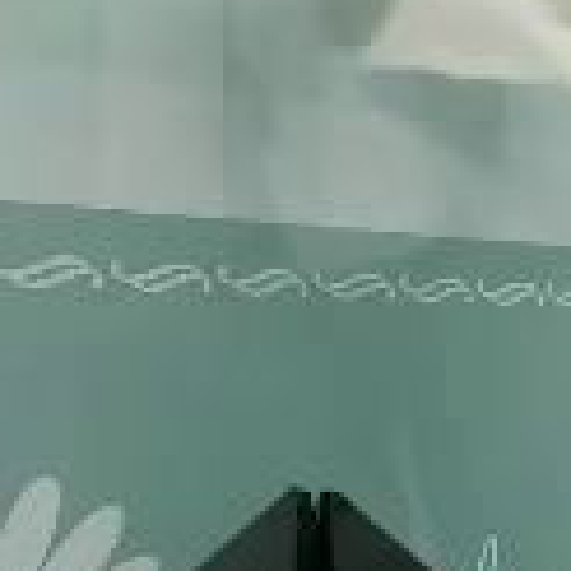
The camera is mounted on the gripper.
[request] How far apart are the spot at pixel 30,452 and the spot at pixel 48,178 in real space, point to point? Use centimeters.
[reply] Around 7.6 cm.
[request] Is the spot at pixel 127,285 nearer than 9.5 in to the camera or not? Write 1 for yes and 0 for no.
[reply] 0
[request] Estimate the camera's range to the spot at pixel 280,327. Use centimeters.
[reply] 35.1 cm from the camera.
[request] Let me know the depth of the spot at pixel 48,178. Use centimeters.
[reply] 31.5 cm or so.
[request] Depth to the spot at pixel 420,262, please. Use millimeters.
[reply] 381 mm from the camera.
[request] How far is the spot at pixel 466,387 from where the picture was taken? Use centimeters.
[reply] 38.8 cm from the camera.
